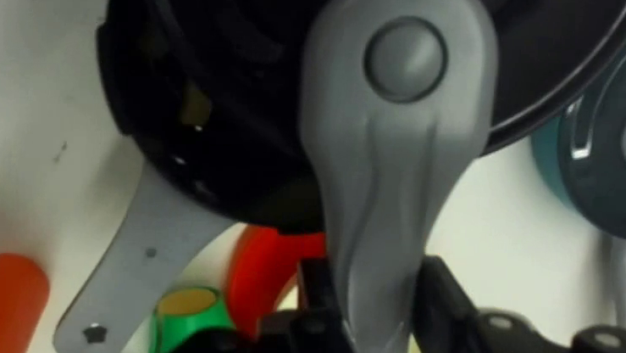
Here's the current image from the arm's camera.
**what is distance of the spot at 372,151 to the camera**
0.142 m

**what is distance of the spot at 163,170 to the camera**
0.177 m

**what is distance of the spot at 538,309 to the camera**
0.337 m

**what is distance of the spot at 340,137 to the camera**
0.141 m

